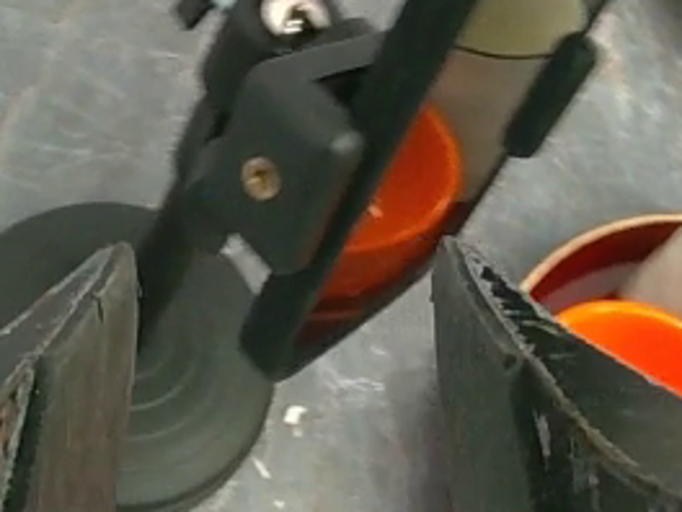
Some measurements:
how much farther is pixel (360, 492) compared to pixel (355, 277)
Measure in centimetres. Answer: 13.6
Say whether pixel (381, 244) sits closer to the lens than pixel (613, 78) does. Answer yes or no. Answer: Yes
Estimate the distance between the camera and pixel (368, 159). Measure in centimetres. Answer: 17.3
Quick one: pixel (29, 365) nearer the lens than pixel (73, 73)? Answer yes or no. Answer: Yes
Measure the straight-line distance from pixel (368, 159) to pixel (355, 277). Measure in centimetres. Answer: 5.6
What's the 3D distance pixel (381, 244) to pixel (73, 73)? Measure in centimetres. Answer: 22.5
Estimate the real-world distance between pixel (360, 492) and pixel (613, 78). Measure in centimetres. Answer: 27.6
